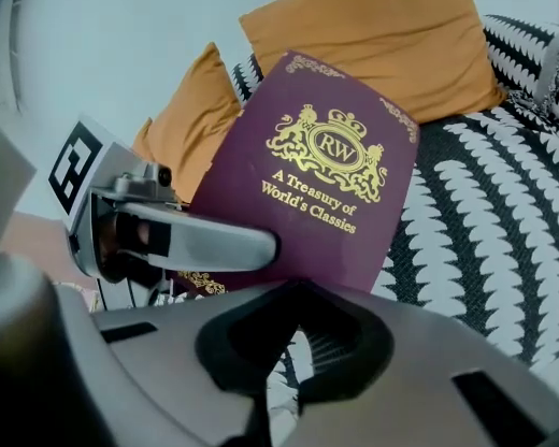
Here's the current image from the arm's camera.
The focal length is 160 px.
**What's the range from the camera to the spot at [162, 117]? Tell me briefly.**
Depth: 35.2 cm.

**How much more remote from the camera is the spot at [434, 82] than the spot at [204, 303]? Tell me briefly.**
Around 6.5 cm deeper.

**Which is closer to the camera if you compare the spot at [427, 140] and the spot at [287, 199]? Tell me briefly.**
The spot at [287, 199] is in front.

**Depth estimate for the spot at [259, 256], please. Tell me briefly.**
The camera is 9.1 cm from the spot at [259, 256].

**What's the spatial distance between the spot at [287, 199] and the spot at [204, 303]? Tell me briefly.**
Around 6.8 cm.

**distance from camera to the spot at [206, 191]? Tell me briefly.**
Approximately 9.5 cm.

